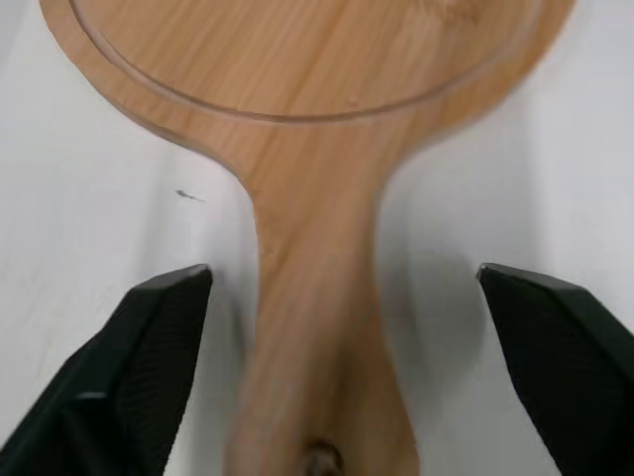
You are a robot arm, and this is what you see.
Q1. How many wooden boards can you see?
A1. There is one wooden board.

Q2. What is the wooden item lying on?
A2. A white surface

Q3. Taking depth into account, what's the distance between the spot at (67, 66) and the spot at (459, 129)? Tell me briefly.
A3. Roughly 135 mm.

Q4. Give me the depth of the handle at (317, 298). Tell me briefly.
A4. Roughly 92 mm from the viewpoint.

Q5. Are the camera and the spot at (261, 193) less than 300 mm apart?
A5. yes

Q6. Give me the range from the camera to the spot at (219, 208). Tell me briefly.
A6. About 109 mm.

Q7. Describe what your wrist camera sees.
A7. A light brown wooden board with a rounded body and a narrower handle lies on a white surface. A groove curves along the edge of its rounded part, and my two black gripper fingers are on either side of the handle.

